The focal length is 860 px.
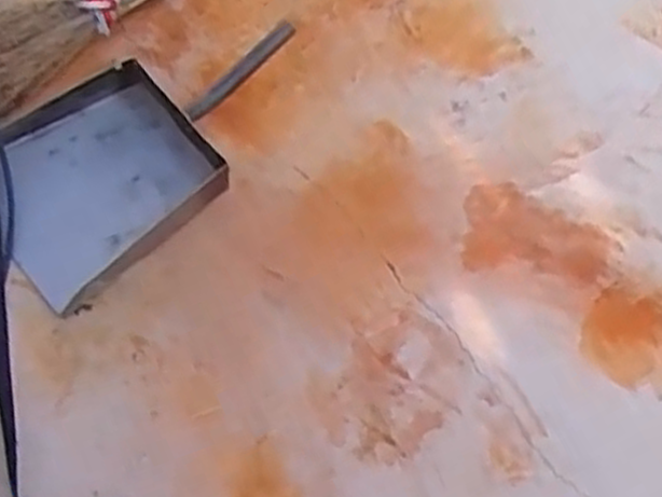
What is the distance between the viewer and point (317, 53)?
1.05m

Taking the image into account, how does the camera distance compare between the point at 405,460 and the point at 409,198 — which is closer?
the point at 405,460

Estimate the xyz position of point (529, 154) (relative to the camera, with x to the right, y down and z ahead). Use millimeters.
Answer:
(229, -105, 1044)

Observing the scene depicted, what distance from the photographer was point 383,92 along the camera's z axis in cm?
105.3

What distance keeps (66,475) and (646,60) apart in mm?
843

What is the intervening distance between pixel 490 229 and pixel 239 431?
1.201ft

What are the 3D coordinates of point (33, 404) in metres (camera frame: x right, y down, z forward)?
(-0.303, 0.159, 0.847)

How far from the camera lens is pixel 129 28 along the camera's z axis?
1.01 m

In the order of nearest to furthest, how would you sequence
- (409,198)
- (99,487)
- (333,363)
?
(99,487), (333,363), (409,198)

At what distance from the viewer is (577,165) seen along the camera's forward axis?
3.434 ft

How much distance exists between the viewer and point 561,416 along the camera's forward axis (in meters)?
0.91

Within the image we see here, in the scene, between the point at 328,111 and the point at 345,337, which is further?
the point at 328,111

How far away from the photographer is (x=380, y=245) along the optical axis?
3.189 feet

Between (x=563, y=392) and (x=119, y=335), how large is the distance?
473 millimetres

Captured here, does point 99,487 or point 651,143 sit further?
point 651,143

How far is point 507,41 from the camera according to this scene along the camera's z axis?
1102 millimetres

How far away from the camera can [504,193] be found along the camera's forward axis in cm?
101.7

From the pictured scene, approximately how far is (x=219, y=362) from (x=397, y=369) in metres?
0.19

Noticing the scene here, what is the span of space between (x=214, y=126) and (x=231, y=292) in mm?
190

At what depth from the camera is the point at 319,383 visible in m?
0.89

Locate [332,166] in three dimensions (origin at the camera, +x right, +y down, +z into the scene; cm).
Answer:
(0.0, -9.1, 99.9)

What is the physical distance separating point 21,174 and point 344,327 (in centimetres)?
38.6

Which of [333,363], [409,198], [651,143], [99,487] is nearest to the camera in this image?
[99,487]
